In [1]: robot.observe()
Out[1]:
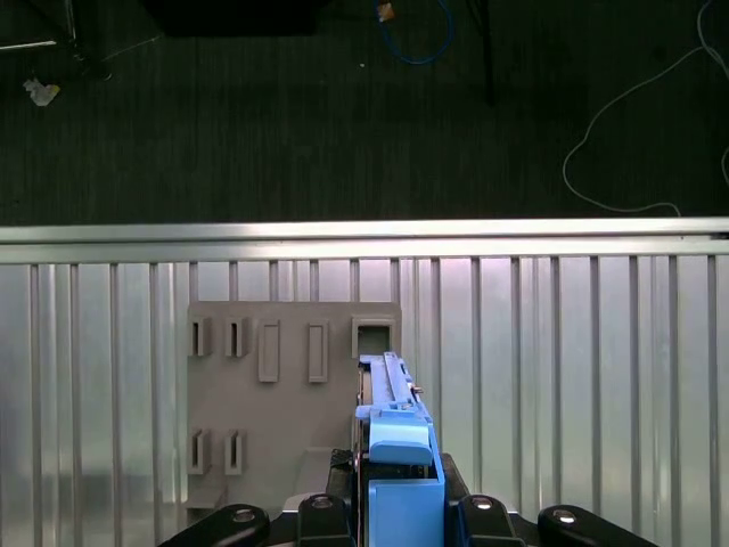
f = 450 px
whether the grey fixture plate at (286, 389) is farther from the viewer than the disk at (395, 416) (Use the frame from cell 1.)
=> Yes.
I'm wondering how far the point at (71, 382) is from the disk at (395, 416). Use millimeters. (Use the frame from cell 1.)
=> 434
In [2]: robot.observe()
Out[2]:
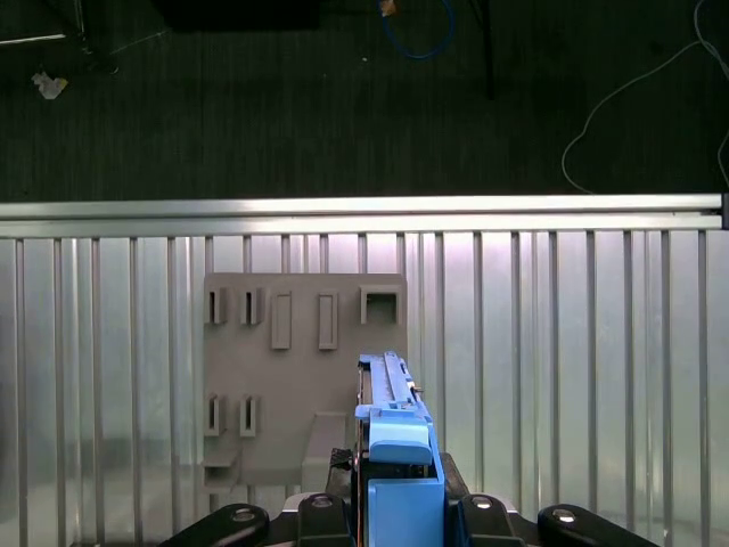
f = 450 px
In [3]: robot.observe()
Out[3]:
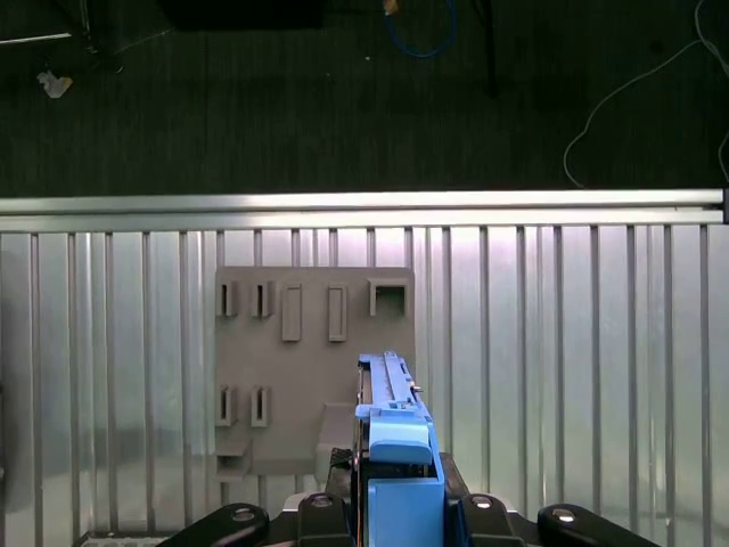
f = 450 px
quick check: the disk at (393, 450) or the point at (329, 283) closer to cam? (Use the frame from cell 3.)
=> disk at (393, 450)
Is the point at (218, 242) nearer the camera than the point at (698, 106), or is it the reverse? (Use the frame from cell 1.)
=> point at (218, 242)
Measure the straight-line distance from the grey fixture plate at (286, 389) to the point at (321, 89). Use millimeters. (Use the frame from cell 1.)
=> 1054
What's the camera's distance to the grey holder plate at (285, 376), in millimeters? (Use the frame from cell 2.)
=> 458
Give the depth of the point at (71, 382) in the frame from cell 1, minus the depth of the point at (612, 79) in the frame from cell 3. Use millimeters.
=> -873
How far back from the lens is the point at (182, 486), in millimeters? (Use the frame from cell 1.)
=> 444
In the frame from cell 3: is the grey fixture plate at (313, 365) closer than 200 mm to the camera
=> No.
